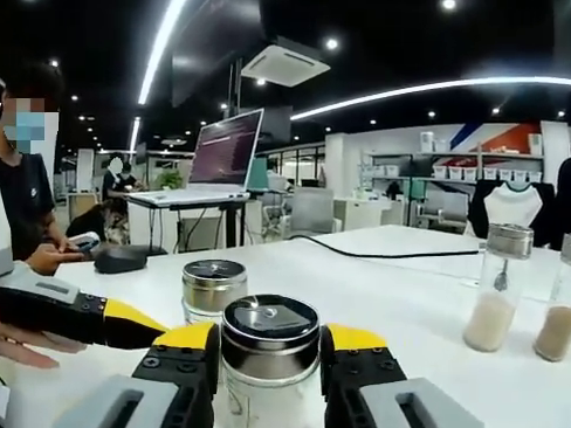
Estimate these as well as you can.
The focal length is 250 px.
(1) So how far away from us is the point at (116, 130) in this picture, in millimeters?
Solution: 4839 mm
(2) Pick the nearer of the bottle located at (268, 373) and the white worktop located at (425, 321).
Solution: the bottle
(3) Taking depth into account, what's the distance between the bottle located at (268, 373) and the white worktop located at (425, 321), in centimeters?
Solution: 24.1 cm
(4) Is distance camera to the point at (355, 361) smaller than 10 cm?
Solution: yep
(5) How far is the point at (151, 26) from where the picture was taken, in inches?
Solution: 78.7 in
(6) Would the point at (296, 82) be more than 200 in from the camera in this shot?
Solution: nope
